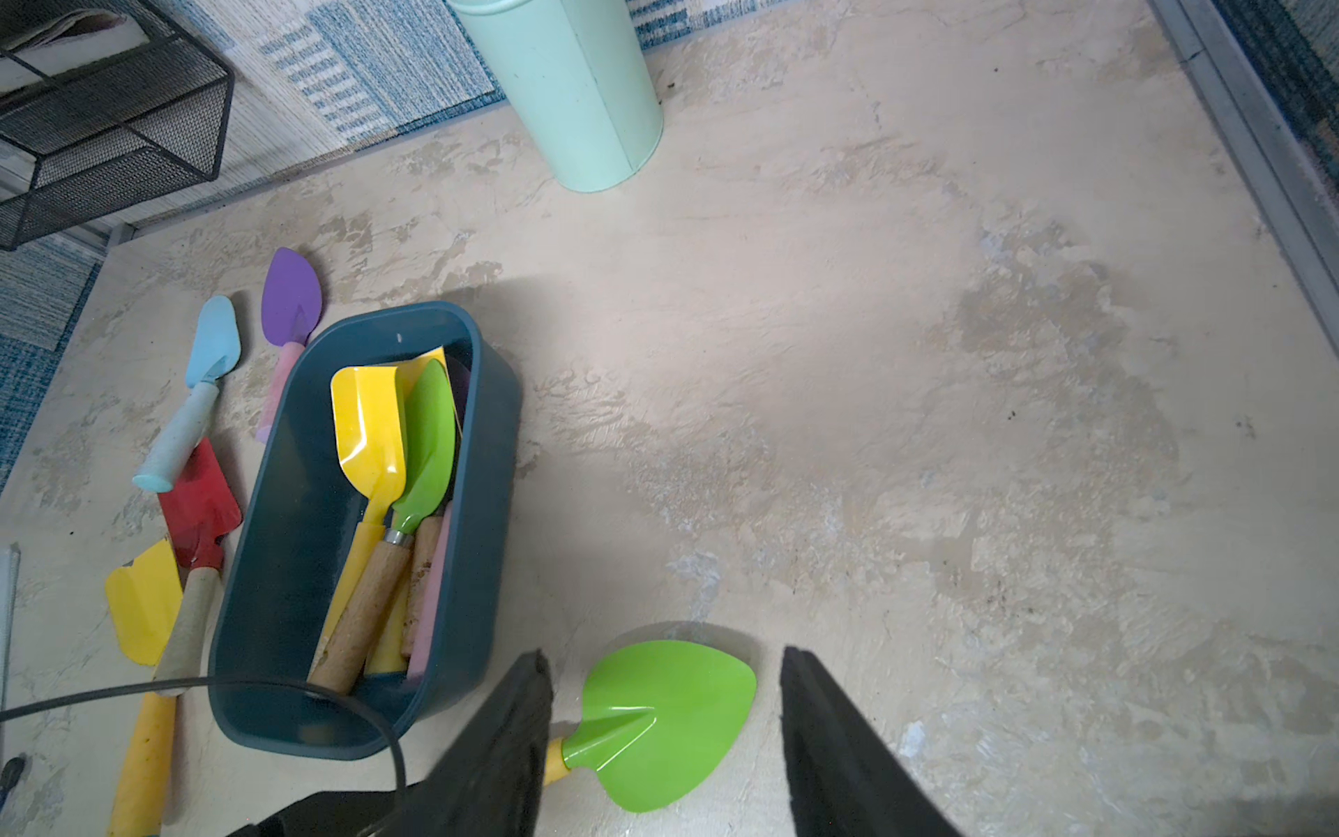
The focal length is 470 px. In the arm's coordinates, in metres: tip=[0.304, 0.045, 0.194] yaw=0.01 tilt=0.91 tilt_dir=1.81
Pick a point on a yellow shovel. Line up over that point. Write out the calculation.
Yellow shovel: at (371, 427)
Going straight down, the gripper lands at: (757, 654)
Offset right in the image ~ -0.244 m
Offset up in the image ~ 0.126 m
Image right, in the arm's axes = (cos(yaw), sin(yaw)) = (cos(0.01), sin(0.01)) = (1.000, 0.010)
Image up, in the arm's axes = (-sin(yaw), cos(yaw)) = (-0.010, 1.000)
Move = offset right * image right + offset up * image up = -0.244 * (1.000, 0.010) + 0.126 * (-0.010, 1.000) = (-0.245, 0.124) m
New position = tip + move = (0.304, 0.045) + (-0.245, 0.124) = (0.059, 0.169) m
Length of the move = sqrt((-0.245)**2 + 0.124**2) = 0.275 m
Lined up before the move (within 0.02 m)? 0.275 >= 0.02, so no
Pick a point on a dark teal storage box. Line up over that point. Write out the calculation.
Dark teal storage box: at (486, 507)
Going straight down, the gripper lands at: (757, 654)
Offset right in the image ~ -0.154 m
Offset up in the image ~ 0.074 m
Image right, in the arm's axes = (cos(yaw), sin(yaw)) = (cos(0.01), sin(0.01)) = (1.000, 0.010)
Image up, in the arm's axes = (-sin(yaw), cos(yaw)) = (-0.010, 1.000)
Move = offset right * image right + offset up * image up = -0.154 * (1.000, 0.010) + 0.074 * (-0.010, 1.000) = (-0.155, 0.072) m
New position = tip + move = (0.304, 0.045) + (-0.155, 0.072) = (0.149, 0.117) m
Length of the move = sqrt((-0.155)**2 + 0.072**2) = 0.171 m
Lined up before the move (within 0.02 m)? 0.171 >= 0.02, so no
